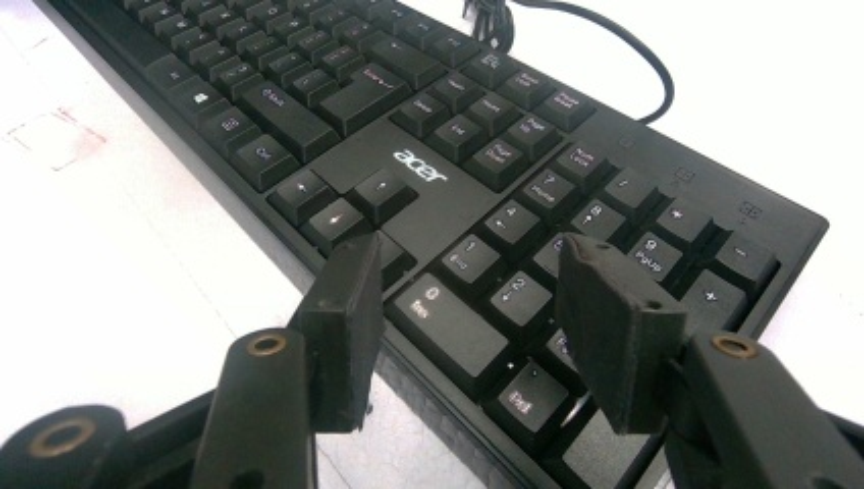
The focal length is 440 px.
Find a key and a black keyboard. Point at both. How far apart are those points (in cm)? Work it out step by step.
Key: pixel (465, 347), depth ~ 11.6 cm
Black keyboard: pixel (369, 127), depth ~ 17.2 cm
Difference in the image plane ~ 7.9 cm
Depth difference = 17.2 - 11.6 = 5.6 cm
Distance = sqrt(difference in the image plane**2 + depth difference**2) = sqrt(7.9**2 + 5.6**2) = 9.7 cm
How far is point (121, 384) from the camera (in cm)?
13.0
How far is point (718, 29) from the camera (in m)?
0.246
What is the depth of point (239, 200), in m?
0.159
